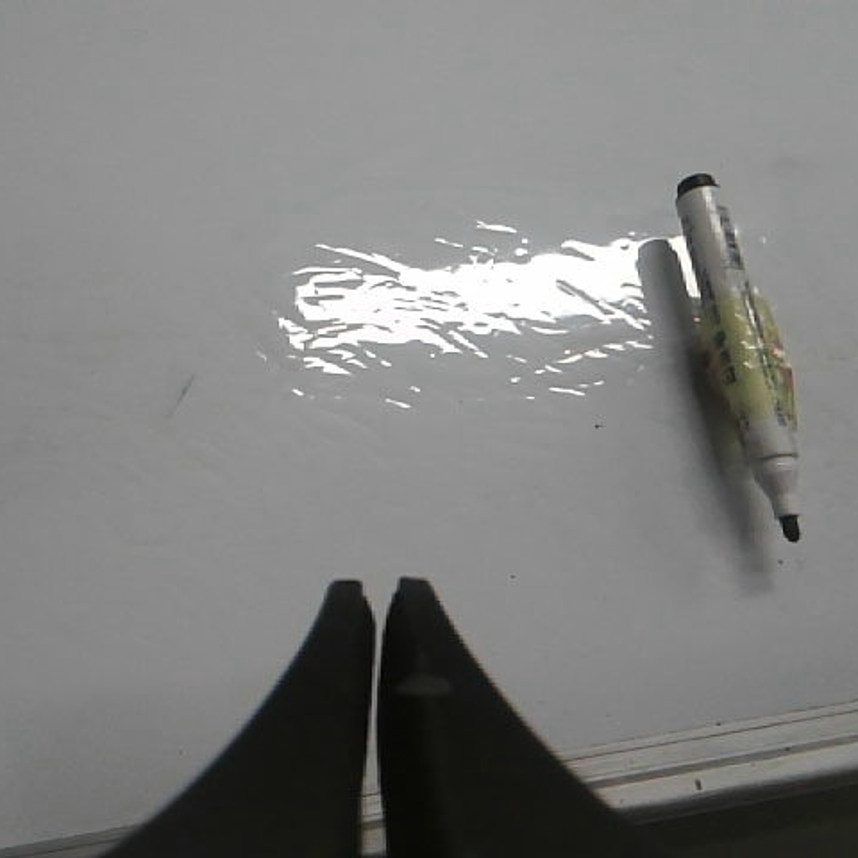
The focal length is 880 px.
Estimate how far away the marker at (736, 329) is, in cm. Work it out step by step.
Actual size ≈ 12.5 cm
Edges: (689, 178), (798, 524)
Apparent size = √((798 - 689)² + (524 - 178)²) = 363 px
Depth = focal length · actual size / apparent size = 880 · 12.5 / 363 = 30.3 cm
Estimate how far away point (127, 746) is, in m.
0.234
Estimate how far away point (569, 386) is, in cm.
29.7
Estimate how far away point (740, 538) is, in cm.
27.5
